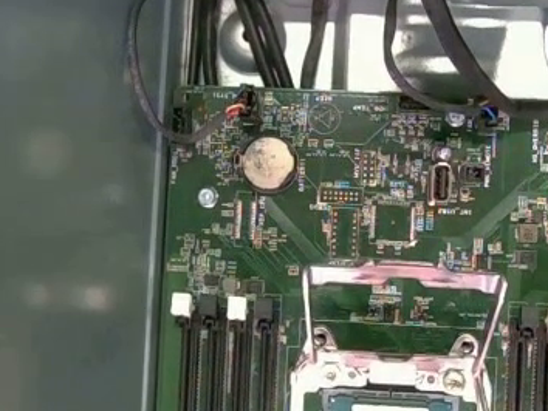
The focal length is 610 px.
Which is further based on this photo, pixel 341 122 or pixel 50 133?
pixel 341 122

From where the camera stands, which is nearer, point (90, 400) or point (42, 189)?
point (42, 189)

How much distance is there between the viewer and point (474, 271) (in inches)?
8.92

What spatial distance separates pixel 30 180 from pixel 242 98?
3.58 inches

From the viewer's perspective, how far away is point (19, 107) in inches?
5.84

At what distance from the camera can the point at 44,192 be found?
16.2 centimetres

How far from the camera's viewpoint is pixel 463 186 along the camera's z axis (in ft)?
0.751

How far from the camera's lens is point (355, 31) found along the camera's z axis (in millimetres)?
251

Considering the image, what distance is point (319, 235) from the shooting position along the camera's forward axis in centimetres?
23.6

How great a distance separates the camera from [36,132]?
0.513 feet

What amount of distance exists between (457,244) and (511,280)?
25mm

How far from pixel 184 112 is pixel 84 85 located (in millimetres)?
64

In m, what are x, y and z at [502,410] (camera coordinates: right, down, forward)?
(0.086, 0.077, 0.221)

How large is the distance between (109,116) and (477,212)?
13.6 cm

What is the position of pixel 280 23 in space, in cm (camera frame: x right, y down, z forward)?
(0.3, -7.7, 26.0)

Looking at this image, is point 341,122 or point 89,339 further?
point 341,122

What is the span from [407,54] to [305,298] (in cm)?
10.7

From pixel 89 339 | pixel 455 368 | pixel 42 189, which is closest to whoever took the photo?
pixel 42 189

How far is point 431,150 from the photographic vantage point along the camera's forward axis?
0.757 ft

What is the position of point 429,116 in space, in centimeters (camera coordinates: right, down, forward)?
(6.0, -3.4, 23.2)

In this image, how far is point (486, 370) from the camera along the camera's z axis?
0.223m

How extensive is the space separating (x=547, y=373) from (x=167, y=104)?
17.8 cm

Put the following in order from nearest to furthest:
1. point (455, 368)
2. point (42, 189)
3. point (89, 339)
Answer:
point (42, 189), point (89, 339), point (455, 368)
